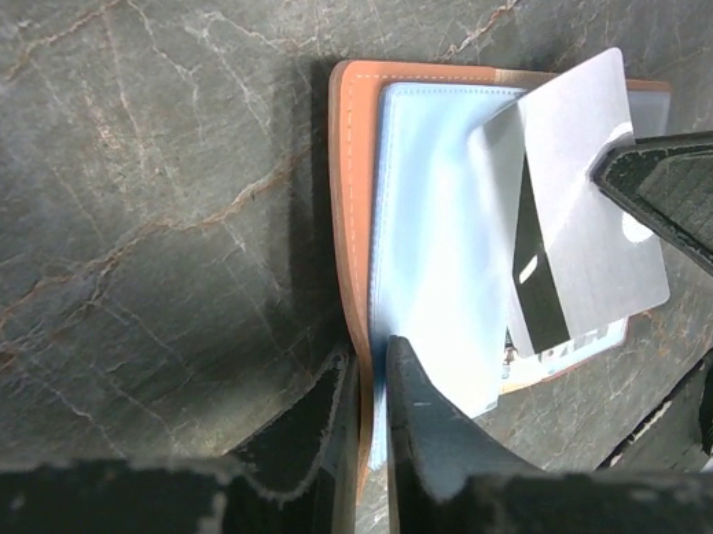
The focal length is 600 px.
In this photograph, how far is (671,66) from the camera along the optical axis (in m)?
0.219

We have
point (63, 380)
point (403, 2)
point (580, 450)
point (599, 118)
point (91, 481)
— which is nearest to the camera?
point (91, 481)

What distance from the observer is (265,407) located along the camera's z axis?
0.461ft

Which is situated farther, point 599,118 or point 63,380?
point 599,118

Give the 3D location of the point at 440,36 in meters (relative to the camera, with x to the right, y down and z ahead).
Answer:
(0.020, -0.055, 0.141)

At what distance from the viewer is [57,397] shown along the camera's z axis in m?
0.108

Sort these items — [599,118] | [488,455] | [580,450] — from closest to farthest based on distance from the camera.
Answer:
[488,455] → [599,118] → [580,450]

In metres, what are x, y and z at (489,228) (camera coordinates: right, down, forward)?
(0.036, -0.010, 0.161)

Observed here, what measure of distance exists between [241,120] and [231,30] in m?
0.016

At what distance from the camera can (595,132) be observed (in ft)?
0.559

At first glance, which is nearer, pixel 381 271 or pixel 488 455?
pixel 488 455

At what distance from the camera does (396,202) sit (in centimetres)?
13.6

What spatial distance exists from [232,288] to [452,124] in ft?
0.211

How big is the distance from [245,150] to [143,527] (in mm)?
94

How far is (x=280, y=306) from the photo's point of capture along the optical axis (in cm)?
13.4

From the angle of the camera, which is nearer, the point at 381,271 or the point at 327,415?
the point at 327,415

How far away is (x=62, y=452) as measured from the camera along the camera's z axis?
4.40 inches

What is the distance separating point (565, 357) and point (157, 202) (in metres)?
0.160

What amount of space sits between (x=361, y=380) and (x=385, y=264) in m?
0.029

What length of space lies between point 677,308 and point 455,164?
21.7cm

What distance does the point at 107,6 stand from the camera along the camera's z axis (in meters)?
0.095

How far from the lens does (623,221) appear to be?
0.183 m

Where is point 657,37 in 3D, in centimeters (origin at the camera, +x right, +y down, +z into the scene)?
(10.7, -8.1, 20.6)
